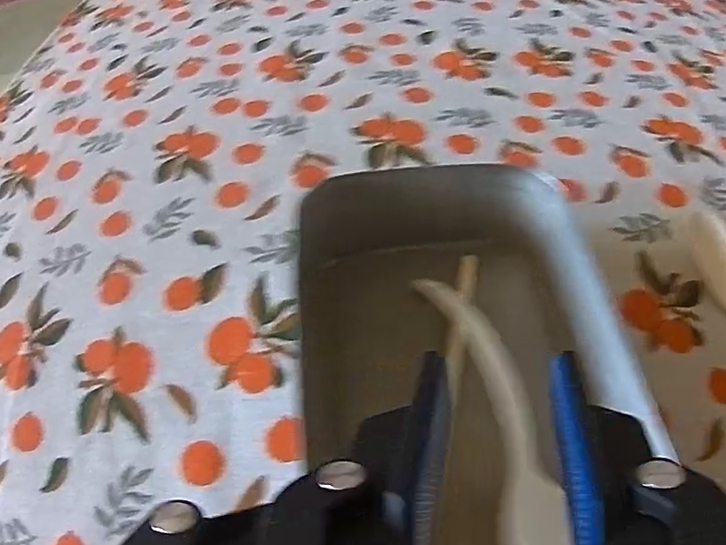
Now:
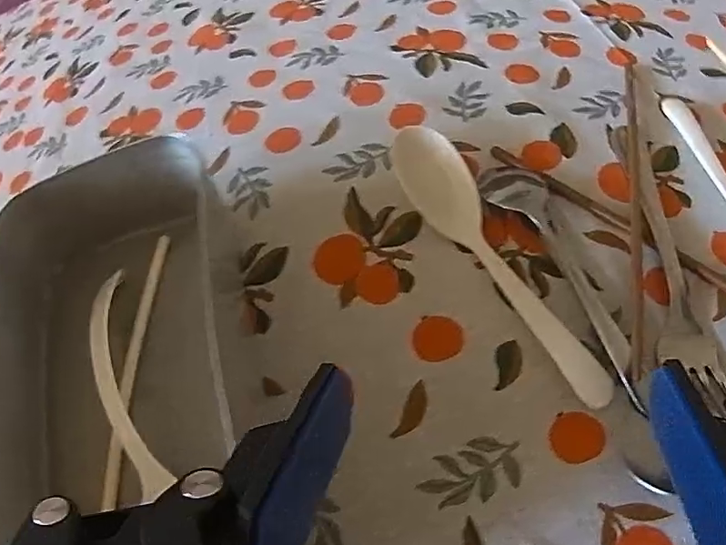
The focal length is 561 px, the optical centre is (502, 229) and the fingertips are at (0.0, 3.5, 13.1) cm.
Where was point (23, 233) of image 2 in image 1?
[320, 219]
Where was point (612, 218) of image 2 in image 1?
out of view
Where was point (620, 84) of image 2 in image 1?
out of view
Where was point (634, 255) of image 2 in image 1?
out of view
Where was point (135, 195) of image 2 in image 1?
[459, 212]
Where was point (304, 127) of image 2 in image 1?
[584, 183]
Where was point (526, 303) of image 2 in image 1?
out of view
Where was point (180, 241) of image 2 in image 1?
[487, 263]
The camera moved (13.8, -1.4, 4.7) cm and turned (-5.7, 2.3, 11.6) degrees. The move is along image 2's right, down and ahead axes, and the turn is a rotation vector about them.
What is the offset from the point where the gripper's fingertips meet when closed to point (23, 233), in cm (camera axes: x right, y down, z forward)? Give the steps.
In image 1: (320, 219)
Lens distortion: too large to triangulate
Depth by eye ≈ 19.8 cm
Right of the camera ≈ -23.3 cm
Down from the camera ≈ 0.2 cm
From the fingertips = (right, down, depth) − fingertips = (-23.3, 0.2, 19.8) − (0.0, 3.5, 13.1) = (-23.3, -3.3, 6.7) cm
Between the fingers? no
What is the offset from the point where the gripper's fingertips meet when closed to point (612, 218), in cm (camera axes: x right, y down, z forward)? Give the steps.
In image 1: out of view, so can't triangulate
Depth by eye ≈ 25.9 cm
Right of the camera = (x − centre x) × depth / focal length = (612 − 502) × 25.9 / 561 = 5.1 cm
Down from the camera = (y − centre y) × depth / focal length = (218 − 229) × 25.9 / 561 = -0.5 cm
From the fingertips = (right, down, depth) − fingertips = (5.1, -0.5, 25.9) − (0.0, 3.5, 13.1) = (5.1, -4.0, 12.8) cm
Between the fingers? no
